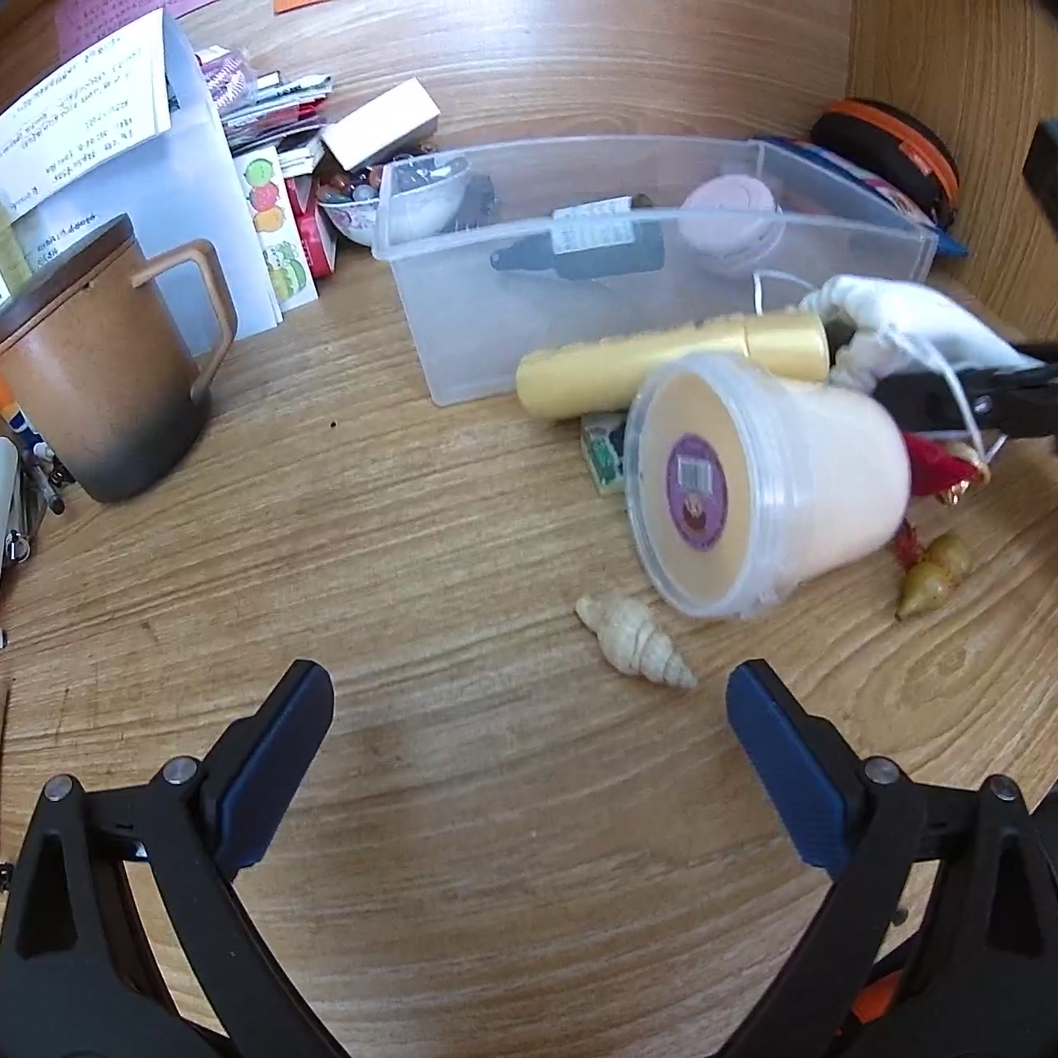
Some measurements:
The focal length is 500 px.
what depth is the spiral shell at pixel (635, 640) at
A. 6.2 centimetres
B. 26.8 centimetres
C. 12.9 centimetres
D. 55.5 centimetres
C.
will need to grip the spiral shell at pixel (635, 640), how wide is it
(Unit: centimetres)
1.8 centimetres.
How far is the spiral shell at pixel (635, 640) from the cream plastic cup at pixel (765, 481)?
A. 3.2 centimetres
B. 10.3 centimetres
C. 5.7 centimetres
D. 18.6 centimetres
C.
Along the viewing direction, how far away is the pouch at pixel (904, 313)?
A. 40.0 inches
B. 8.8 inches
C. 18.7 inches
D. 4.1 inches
D.
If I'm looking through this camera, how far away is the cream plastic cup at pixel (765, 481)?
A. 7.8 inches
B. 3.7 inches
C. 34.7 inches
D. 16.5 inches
B.
